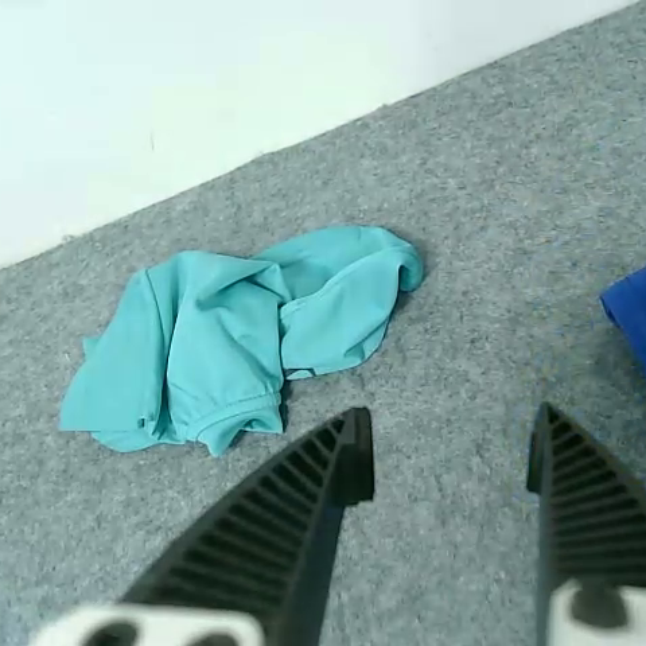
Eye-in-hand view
Sanity check: how long is the teal shirt really? Report lengths in millimetres.
217

Estimate the teal shirt's real width, not how big it looks in the image. Report lengths in millimetres.
113

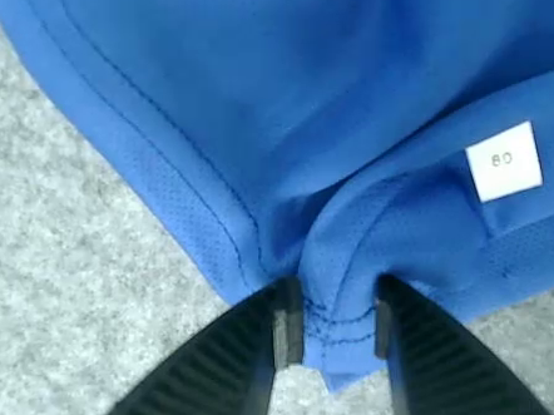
Estimate the white tag's real width, not how big it looks in the image. Report lengths in millimetres.
15

